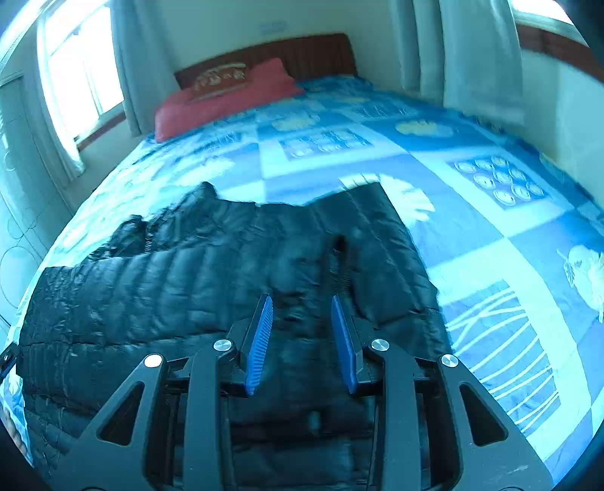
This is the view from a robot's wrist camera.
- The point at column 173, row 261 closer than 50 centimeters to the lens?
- yep
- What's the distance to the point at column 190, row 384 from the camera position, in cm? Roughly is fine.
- About 5 centimeters.
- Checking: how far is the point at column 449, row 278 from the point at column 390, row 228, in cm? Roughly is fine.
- approx 7 centimeters
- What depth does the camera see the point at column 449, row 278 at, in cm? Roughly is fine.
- Approximately 17 centimeters.
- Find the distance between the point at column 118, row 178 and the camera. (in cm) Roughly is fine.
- 69 centimeters or so.
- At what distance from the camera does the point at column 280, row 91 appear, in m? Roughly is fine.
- That's 0.93 meters.
